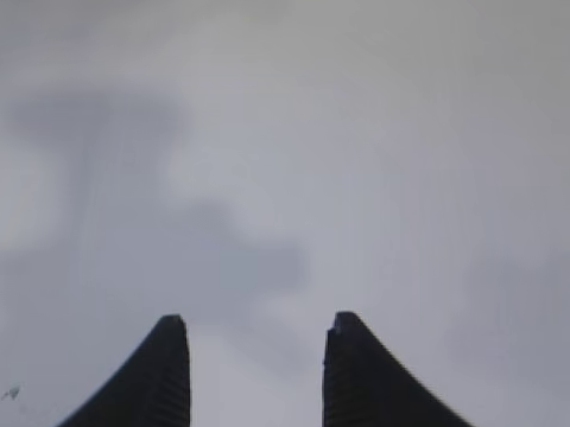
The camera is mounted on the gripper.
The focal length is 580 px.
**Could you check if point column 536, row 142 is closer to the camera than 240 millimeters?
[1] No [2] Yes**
1

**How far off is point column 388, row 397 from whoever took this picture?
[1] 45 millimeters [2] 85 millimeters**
2

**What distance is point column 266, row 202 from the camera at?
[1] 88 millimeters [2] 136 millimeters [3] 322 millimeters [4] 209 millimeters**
3

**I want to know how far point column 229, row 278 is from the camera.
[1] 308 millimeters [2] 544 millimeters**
1

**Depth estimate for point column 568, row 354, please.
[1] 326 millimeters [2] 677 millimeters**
1

